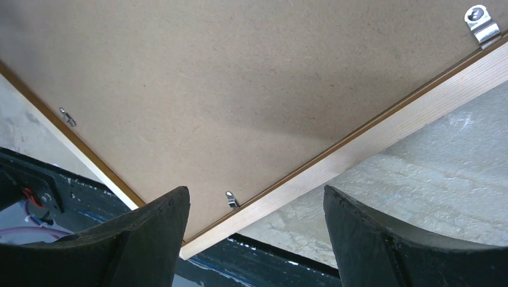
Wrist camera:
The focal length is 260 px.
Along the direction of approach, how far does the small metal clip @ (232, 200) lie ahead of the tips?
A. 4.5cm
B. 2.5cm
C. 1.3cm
A. 4.5cm

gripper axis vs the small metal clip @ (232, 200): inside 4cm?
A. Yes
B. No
B. No

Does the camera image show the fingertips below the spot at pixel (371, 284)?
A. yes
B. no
B. no

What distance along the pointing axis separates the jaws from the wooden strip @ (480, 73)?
2.6cm.

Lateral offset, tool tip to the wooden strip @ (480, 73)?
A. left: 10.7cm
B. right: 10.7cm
B. right: 10.7cm

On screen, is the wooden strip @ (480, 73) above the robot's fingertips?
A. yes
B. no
A. yes

